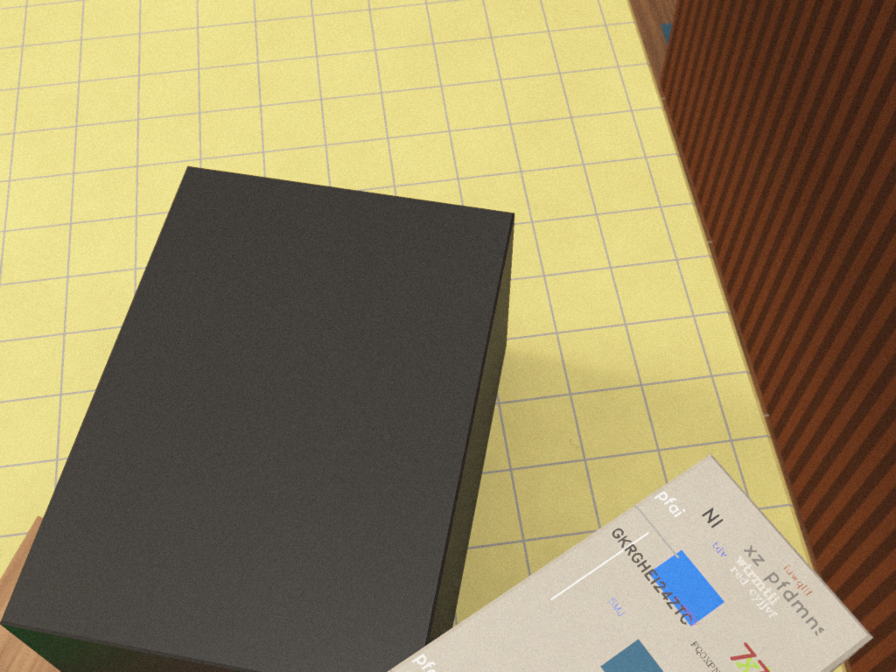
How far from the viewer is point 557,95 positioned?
0.494 meters

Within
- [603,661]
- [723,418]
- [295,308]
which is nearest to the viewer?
[603,661]

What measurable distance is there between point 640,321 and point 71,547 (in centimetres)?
23.5

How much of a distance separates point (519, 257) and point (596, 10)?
0.153 m

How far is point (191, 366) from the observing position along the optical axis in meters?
0.321

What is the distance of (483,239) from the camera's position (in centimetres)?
34.4

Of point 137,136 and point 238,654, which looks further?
point 137,136

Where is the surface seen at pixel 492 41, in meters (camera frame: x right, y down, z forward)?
(0.021, -0.141, 0.513)

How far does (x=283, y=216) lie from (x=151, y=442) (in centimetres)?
8.7

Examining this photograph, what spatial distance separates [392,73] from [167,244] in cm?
19.5

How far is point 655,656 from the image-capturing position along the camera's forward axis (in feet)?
0.575

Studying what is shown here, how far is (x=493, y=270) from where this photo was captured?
33.7cm

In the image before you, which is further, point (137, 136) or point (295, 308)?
point (137, 136)

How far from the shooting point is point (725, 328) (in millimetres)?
428

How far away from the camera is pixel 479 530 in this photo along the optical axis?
386 mm

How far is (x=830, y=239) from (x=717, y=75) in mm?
360

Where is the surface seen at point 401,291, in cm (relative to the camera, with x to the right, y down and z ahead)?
(-1.5, -1.4, 33.4)

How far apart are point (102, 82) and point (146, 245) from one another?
0.100 metres

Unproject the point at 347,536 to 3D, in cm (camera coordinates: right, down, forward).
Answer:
(-2.7, 5.5, 29.2)

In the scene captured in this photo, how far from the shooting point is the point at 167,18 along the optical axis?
524 millimetres

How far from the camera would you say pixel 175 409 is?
0.313 m

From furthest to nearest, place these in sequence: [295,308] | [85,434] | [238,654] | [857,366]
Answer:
[857,366] > [295,308] > [85,434] > [238,654]
